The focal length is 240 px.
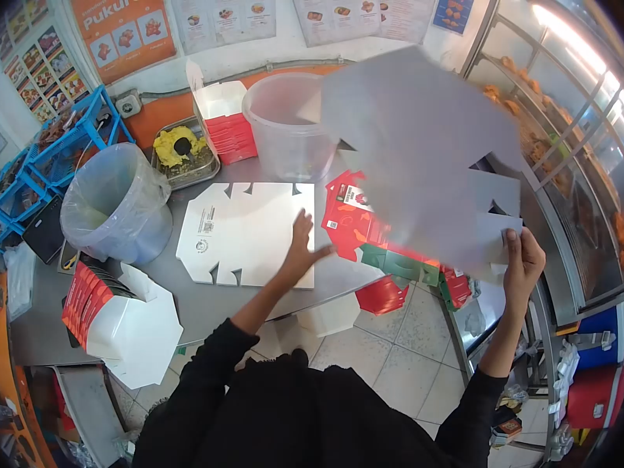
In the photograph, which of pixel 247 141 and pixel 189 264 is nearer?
pixel 189 264

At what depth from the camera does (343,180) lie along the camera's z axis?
2.192 ft

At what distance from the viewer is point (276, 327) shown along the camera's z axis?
3.975 feet

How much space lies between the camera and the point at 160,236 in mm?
524

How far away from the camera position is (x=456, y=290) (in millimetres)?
1169

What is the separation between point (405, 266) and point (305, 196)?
0.31 metres

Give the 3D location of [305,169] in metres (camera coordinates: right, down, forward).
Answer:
(-0.017, -0.167, 0.611)

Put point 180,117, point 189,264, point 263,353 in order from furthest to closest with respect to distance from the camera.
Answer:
point 263,353
point 180,117
point 189,264

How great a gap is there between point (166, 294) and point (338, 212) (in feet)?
1.58

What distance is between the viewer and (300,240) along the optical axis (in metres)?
0.39

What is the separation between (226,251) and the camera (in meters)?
0.54

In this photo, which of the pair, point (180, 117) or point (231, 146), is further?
point (180, 117)

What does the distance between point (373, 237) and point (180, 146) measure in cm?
63.2

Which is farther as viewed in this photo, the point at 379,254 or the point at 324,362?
the point at 324,362

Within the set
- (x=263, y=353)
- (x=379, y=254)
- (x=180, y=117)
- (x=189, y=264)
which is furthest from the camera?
(x=263, y=353)

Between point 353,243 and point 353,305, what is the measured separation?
53.5 cm

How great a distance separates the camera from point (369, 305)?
1.06 m

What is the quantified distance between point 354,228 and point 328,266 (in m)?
0.12

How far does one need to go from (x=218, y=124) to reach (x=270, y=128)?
172 millimetres

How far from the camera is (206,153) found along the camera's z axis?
25.88 inches

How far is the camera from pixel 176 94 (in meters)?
0.59

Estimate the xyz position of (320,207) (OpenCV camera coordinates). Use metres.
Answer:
(0.022, -0.070, 0.629)

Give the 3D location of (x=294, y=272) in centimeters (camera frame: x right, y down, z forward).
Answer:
(-2.7, 5.9, 36.6)
